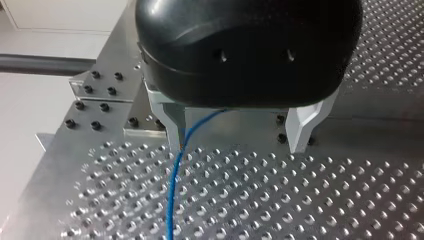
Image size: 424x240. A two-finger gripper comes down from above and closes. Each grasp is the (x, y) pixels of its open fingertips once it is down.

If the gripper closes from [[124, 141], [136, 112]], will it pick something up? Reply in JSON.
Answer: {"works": true}

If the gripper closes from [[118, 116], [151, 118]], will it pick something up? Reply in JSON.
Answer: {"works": false, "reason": "slips"}

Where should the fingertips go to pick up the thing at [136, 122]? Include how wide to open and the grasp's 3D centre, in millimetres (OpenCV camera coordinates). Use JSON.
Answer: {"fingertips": [[114, 124], [148, 127]], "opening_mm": 39, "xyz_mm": [-96, -4, 348]}

